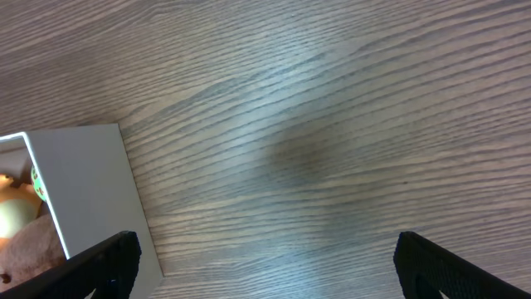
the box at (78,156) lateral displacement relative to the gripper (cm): 15.8 to the left
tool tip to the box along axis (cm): 13.0
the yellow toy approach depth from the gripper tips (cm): 14.6
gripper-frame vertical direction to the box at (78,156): down
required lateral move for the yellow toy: left
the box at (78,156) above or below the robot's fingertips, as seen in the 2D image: above
